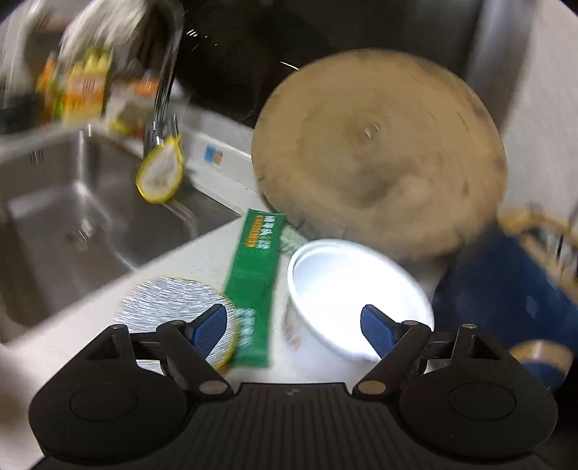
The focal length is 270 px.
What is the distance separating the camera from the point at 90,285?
438mm

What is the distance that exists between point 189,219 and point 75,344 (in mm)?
279

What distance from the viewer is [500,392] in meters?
0.044

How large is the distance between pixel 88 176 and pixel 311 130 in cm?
67.2

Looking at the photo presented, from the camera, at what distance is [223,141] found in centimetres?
52.1

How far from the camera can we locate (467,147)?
290 millimetres

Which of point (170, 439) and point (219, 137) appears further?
point (219, 137)

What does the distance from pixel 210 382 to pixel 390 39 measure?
568 mm

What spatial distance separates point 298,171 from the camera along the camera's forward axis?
0.401 meters

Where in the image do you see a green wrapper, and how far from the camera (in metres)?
(256, 274), 0.294 metres

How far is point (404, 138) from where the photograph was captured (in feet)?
1.079

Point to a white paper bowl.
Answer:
(346, 289)

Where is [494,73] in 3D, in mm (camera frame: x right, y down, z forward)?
(356, -301, 304)

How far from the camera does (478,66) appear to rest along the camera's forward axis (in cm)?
31.9

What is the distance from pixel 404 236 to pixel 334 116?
203 mm

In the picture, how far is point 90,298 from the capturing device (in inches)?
8.12

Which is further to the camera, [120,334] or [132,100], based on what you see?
[132,100]

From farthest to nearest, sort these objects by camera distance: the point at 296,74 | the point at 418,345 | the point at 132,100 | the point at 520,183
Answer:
the point at 132,100, the point at 296,74, the point at 520,183, the point at 418,345

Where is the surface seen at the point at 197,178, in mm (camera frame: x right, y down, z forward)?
(-186, -127, 491)
